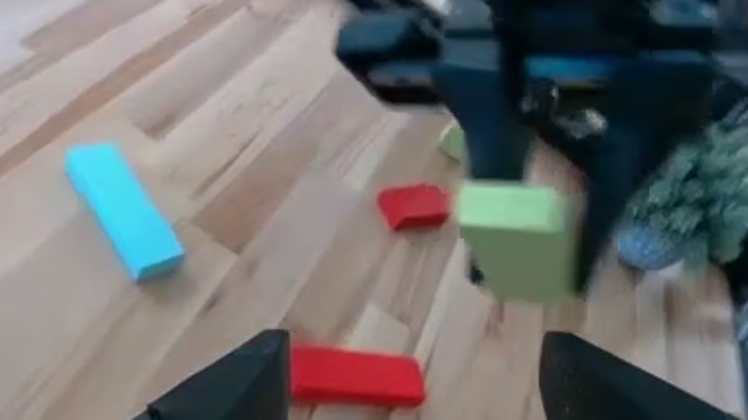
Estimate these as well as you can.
Query: How about the teal bar seen at (121,206), does it exceed 7.8 cm across? (yes/no)
Result: No
